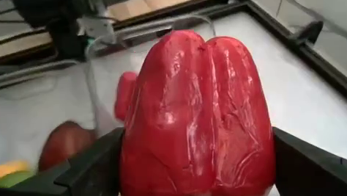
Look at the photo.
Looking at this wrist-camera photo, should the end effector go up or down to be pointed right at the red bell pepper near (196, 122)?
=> up
